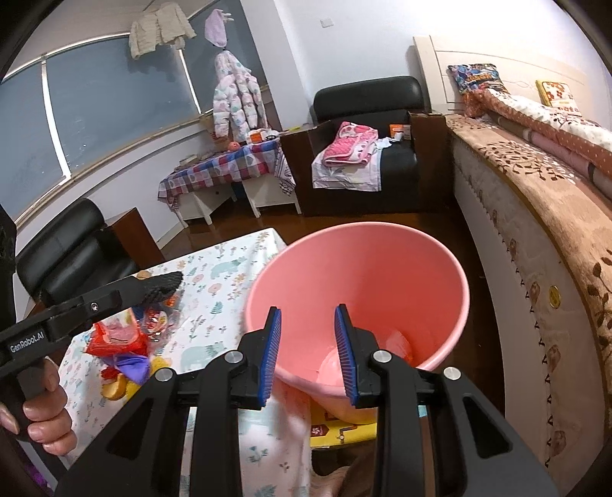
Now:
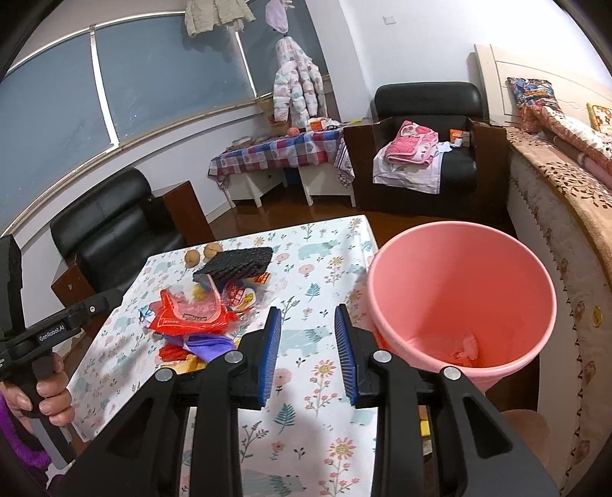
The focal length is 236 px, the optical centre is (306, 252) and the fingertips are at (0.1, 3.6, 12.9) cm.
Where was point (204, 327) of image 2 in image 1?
[123, 349]
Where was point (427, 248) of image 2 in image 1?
[330, 253]
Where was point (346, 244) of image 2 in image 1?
[250, 260]
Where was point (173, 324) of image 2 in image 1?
[101, 347]
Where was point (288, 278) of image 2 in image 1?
[199, 298]
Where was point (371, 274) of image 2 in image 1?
[253, 290]
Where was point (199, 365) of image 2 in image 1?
[129, 381]
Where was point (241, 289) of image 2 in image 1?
[157, 312]
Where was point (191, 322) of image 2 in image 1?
[115, 345]
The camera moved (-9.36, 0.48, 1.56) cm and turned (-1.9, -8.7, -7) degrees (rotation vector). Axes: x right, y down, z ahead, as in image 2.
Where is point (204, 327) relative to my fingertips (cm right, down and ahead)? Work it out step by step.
Match in image 1: (123, 349)
Lens distortion: too large to triangulate
Estimated depth ≈ 22.4 cm
Right of the camera ≈ -10.8 cm
Down from the camera ≈ 8.0 cm
From the fingertips = (right, down, depth) − fingertips = (-10.8, 8.0, 22.4) − (0.1, 3.6, 12.9) = (-10.9, 4.4, 9.5) cm
If I closed now, would that point be between the fingertips? no
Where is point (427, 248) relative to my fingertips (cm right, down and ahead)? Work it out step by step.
Match in image 1: (330, 253)
Lens distortion: too large to triangulate
Estimated depth ≈ 29.8 cm
Right of the camera ≈ 16.8 cm
Down from the camera ≈ -0.5 cm
From the fingertips = (right, down, depth) − fingertips = (16.8, -0.5, 29.8) − (0.1, 3.6, 12.9) = (16.7, -4.1, 16.9) cm
If I closed now, would that point be between the fingertips? no
